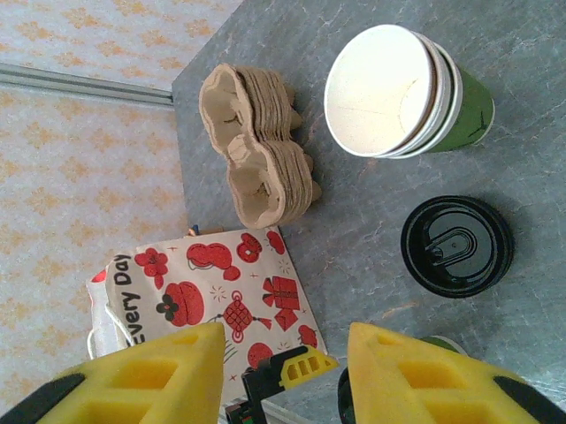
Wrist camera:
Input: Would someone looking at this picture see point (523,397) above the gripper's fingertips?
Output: No.
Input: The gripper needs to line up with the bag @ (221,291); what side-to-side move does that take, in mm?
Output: It comes to 83 mm left.
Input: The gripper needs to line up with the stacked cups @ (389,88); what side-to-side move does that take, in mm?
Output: It comes to 68 mm right.
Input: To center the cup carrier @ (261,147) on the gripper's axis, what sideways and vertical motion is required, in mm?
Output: Go 31 mm left and 43 mm down.
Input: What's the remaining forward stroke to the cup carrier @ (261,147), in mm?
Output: Looks like 340 mm.
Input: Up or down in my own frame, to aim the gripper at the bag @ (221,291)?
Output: It's down.
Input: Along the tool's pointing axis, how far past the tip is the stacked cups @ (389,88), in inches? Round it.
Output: About 7 in, forward only.
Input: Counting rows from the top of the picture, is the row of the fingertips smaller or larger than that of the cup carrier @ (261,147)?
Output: The row number is larger for the fingertips.
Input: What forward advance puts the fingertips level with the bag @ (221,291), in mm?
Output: 279 mm ahead.
